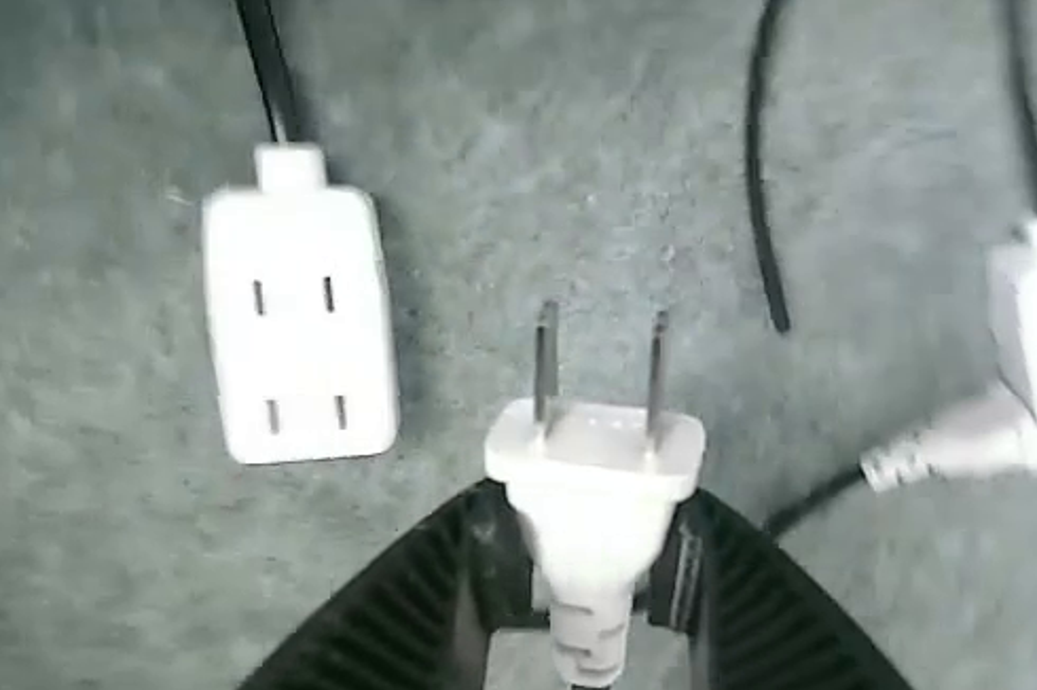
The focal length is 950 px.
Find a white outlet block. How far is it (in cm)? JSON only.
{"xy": [299, 324], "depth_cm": 17.0}
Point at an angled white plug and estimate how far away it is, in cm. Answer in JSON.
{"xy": [970, 439], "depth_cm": 21.8}
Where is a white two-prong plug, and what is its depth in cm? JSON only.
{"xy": [593, 464], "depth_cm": 12.6}
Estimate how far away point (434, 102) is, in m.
0.18
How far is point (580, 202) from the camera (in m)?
0.19
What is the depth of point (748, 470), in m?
0.22
